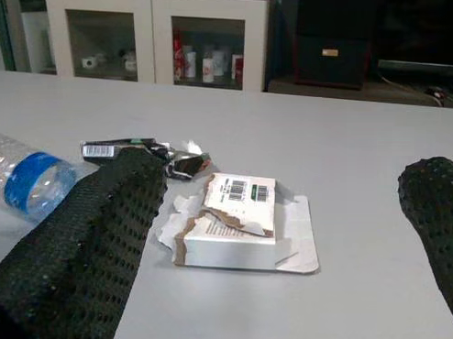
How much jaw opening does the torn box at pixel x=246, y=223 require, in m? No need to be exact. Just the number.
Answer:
0.12
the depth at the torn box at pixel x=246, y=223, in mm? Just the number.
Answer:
268
